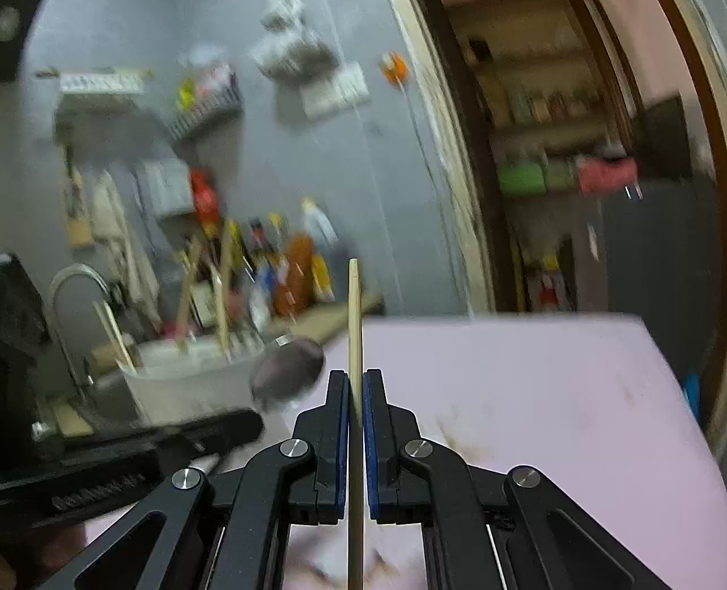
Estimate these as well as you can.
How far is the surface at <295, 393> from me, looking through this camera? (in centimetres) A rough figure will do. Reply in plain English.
Roughly 18cm from the viewpoint.

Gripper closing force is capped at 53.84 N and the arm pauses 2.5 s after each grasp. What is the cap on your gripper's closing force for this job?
53.84 N

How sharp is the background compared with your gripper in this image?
Blurry, while the gripper is sharper

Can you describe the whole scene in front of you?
My gripper is holding a thin wooden stick upright in front of a pale pink surface. To the left there is a sink area with a curved tap, a white container holding sticks, and a cluster of bottles against a grey tiled wall. On the right, a doorway opens onto shelves filled with assorted items and a dark grey cabinet-like shape.

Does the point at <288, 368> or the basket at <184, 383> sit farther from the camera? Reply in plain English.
The basket is further away.

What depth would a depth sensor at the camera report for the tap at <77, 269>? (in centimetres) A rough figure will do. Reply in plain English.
That's 51cm.

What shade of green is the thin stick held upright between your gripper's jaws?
Beige

